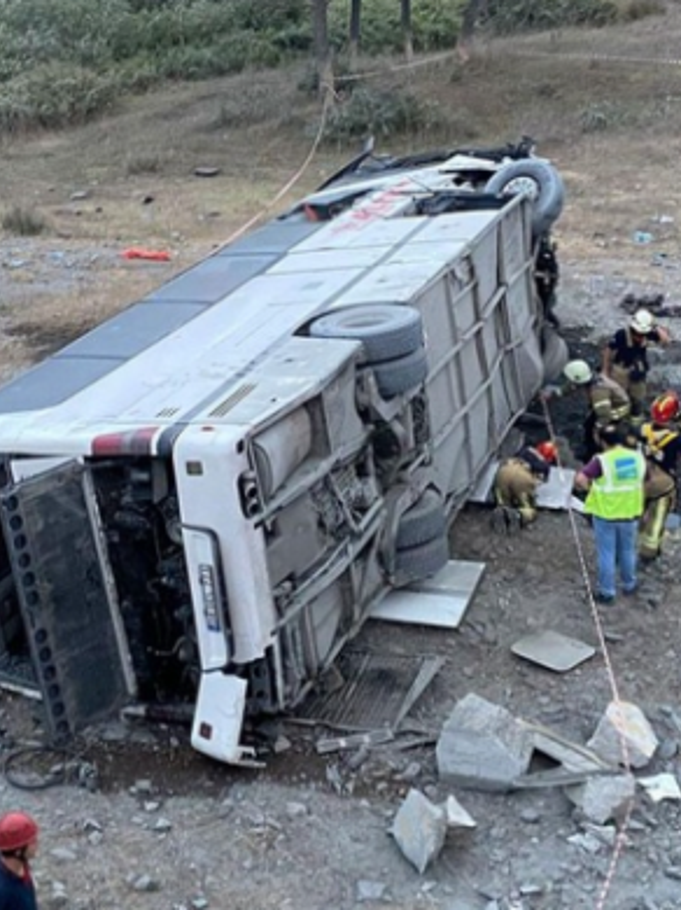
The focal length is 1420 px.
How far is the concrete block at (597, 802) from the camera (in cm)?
661.7
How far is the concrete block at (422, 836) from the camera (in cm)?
631.2
